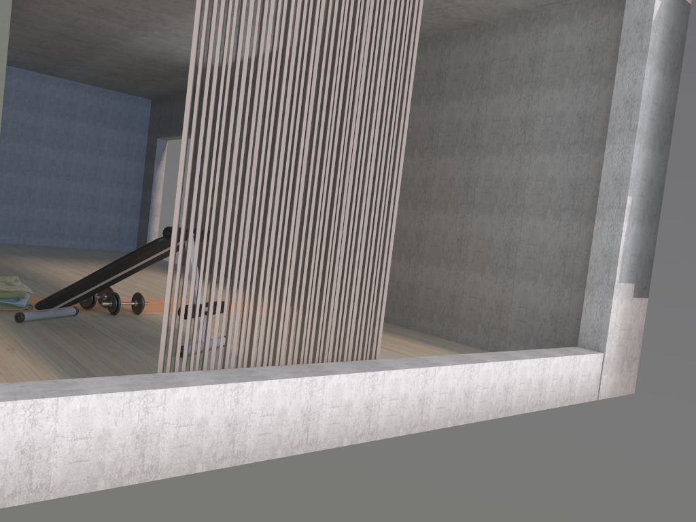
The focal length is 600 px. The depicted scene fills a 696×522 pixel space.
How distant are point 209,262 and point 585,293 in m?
2.75

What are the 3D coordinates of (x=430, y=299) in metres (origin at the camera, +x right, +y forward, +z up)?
(0.75, 5.49, -0.35)

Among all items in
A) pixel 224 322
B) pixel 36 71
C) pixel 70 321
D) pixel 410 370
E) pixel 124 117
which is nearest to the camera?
pixel 224 322

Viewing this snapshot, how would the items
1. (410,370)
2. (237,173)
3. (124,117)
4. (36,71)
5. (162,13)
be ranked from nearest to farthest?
(410,370) → (162,13) → (237,173) → (36,71) → (124,117)

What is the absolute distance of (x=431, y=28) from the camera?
18.0ft

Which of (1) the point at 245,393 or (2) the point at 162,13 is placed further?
(2) the point at 162,13

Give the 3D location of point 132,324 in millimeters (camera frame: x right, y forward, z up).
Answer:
(-1545, 4314, -455)

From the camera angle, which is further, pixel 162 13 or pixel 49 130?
pixel 49 130

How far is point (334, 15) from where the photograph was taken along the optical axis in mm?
2502

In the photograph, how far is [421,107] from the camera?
5.72 m

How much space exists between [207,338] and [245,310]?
187 mm

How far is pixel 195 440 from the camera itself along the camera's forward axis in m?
2.08

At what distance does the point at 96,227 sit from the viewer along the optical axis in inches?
413

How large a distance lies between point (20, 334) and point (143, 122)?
795 cm

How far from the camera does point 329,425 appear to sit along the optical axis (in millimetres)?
2466

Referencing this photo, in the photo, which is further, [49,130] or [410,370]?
[49,130]

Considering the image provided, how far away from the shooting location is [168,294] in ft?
7.14

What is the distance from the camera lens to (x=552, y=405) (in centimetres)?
357

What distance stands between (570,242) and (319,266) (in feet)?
8.46

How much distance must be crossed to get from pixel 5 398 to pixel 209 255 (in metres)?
0.82

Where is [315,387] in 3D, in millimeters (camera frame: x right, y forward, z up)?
(-131, 2393, -503)

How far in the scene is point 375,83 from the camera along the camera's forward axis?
271 cm

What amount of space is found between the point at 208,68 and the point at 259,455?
1.44m
